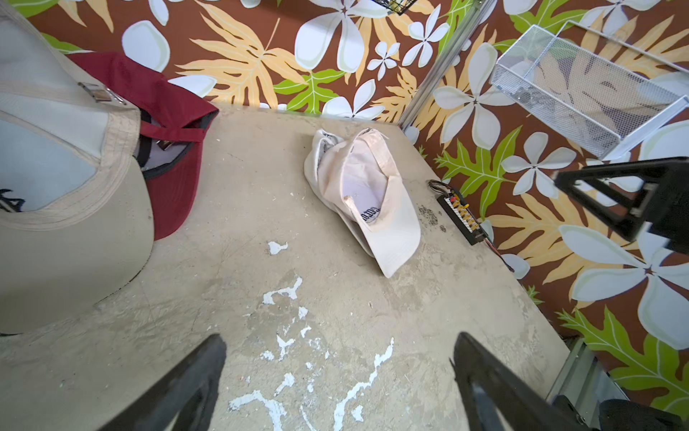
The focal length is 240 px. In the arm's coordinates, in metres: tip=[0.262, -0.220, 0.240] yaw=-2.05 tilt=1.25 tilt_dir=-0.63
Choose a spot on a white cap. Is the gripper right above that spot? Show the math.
White cap: pixel (343, 165)
Where the gripper would land: (250, 412)
Error right in the picture ≈ 0.056 m
Error up in the picture ≈ 0.289 m
Picture right, in the arm's axes = (cos(yaw), sin(yaw)) = (cos(-2.05), sin(-2.05)) = (-0.461, -0.887)
Picture up, in the arm's axes = (-sin(yaw), cos(yaw)) = (0.887, -0.461)
Move = error right · picture right + error up · picture up = 0.056 · (-0.461, -0.887) + 0.289 · (0.887, -0.461) = (0.231, -0.183) m
Target = tip + move = (0.262, -0.220) + (0.231, -0.183) = (0.493, -0.403) m
Distance to move = √(0.231² + (-0.183)²) = 0.295 m
Lined up (within 0.02 m)? 0.295 ≥ 0.02, so no
